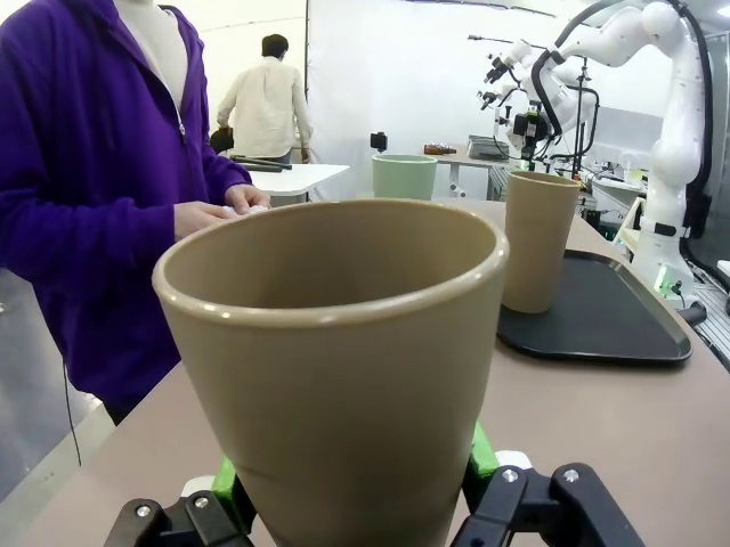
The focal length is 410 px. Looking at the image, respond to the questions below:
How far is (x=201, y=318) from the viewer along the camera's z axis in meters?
0.06

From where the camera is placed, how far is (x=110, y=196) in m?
0.47

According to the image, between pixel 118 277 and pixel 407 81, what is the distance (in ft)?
10.05

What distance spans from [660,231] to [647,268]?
9.3 centimetres

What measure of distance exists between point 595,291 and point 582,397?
250 mm

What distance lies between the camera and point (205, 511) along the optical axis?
0.270 ft

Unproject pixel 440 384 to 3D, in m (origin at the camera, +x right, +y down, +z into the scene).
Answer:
(0.014, 0.017, 0.067)

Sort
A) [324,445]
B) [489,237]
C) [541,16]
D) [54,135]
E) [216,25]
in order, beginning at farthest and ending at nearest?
1. [216,25]
2. [541,16]
3. [54,135]
4. [489,237]
5. [324,445]

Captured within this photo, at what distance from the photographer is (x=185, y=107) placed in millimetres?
545

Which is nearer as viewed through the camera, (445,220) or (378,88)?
(445,220)

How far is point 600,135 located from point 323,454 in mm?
2604

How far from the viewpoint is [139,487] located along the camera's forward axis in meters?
0.21

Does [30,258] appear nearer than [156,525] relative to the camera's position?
No

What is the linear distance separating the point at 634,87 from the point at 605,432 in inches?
136.80

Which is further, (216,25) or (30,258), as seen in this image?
(216,25)

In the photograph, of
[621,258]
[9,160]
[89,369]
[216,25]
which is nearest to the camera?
[9,160]

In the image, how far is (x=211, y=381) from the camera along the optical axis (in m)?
0.07

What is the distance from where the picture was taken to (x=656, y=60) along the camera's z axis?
2.41 m

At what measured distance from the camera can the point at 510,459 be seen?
98mm

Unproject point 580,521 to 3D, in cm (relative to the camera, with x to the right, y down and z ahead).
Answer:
(5.0, 5.4, 7.3)

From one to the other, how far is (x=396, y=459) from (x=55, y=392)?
1876 millimetres

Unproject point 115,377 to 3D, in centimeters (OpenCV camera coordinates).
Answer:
(-35.2, 13.9, 52.0)

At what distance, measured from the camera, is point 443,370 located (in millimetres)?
66
